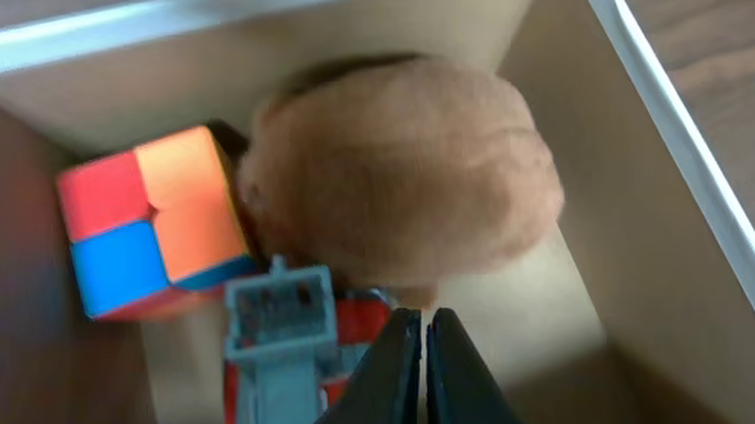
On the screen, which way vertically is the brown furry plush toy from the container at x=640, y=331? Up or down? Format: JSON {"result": "up"}
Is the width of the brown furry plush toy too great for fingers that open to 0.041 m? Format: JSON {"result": true}
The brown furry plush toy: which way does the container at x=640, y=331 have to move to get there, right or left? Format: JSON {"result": "left"}
